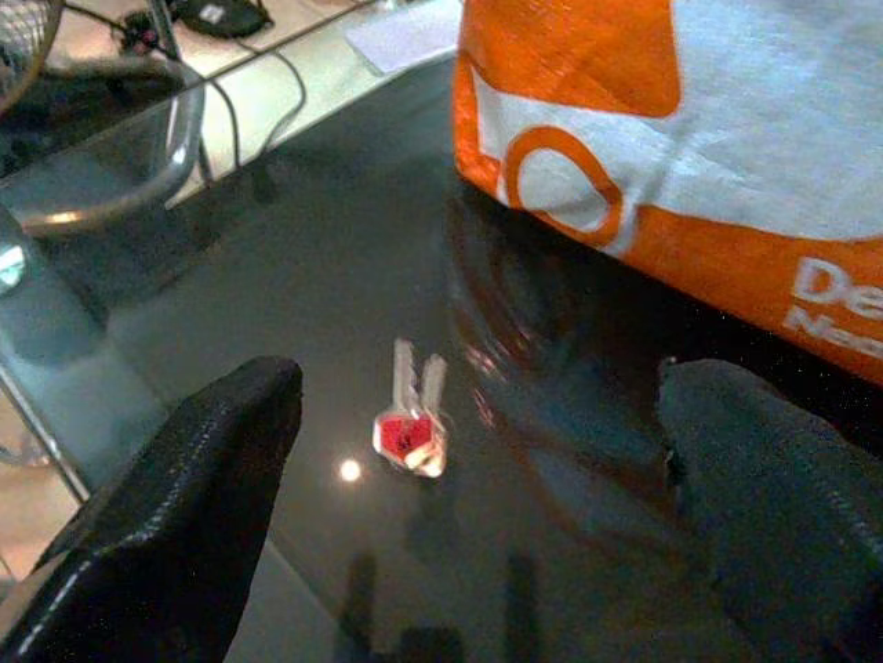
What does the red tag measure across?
approx. 0.7 in
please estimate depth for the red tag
approx. 8.0 in
